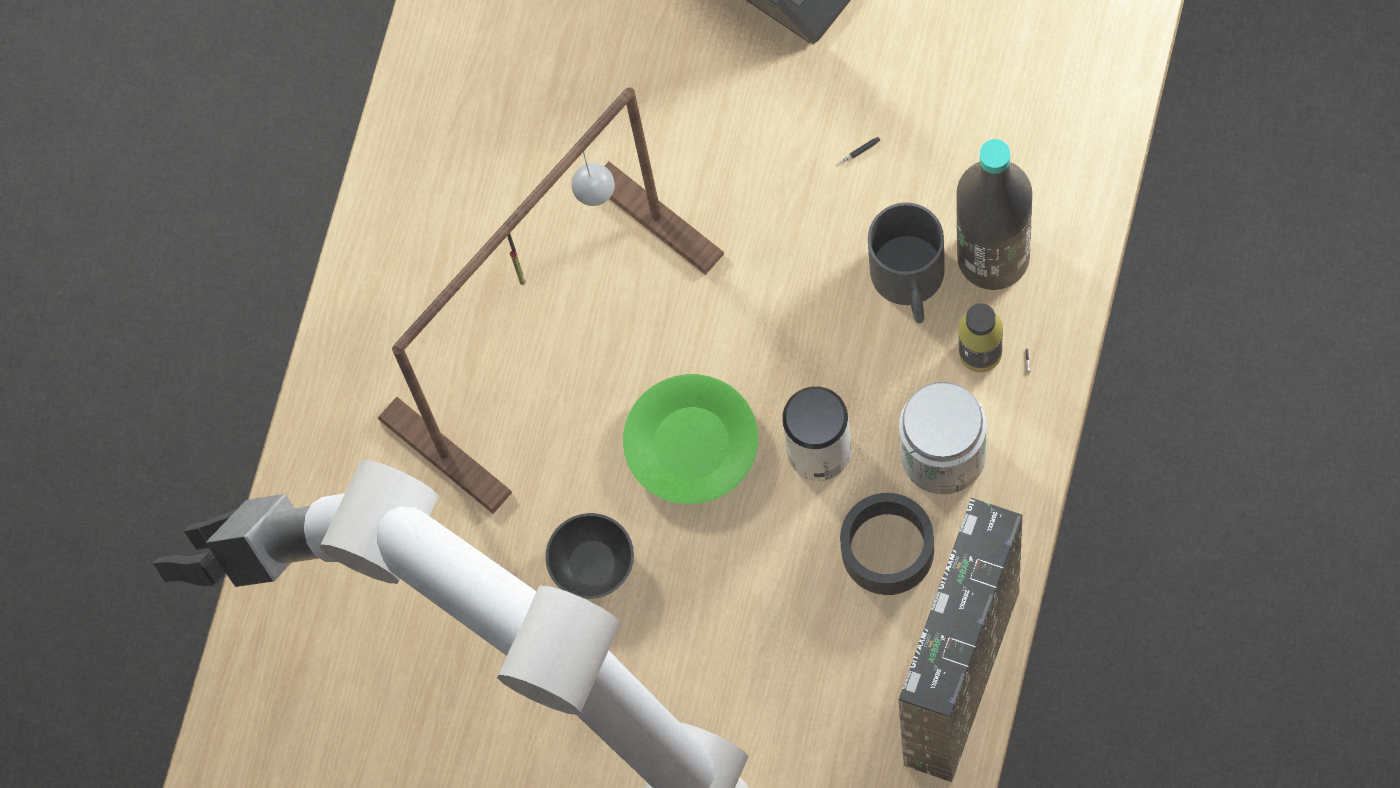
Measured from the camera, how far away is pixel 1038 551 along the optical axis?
4099 mm

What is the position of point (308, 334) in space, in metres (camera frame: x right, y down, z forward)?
(-0.411, -0.062, 4.221)

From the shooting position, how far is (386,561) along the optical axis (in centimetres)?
363.6

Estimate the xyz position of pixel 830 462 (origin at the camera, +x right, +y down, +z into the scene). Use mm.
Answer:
(132, 69, 4079)

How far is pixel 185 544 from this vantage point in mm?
4826

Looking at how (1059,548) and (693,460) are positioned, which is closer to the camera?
(693,460)

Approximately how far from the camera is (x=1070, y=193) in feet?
13.819

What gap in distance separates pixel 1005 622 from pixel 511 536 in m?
0.518

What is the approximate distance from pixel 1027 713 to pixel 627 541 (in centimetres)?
78.3

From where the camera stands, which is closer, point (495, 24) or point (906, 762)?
point (906, 762)

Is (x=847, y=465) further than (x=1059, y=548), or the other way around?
(x=1059, y=548)

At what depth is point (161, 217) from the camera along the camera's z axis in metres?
4.954

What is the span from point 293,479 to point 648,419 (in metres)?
0.374

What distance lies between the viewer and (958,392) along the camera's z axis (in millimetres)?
4024

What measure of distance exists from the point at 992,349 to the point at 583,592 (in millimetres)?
485

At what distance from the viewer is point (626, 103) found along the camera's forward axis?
388.5 centimetres

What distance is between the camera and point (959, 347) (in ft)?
13.569
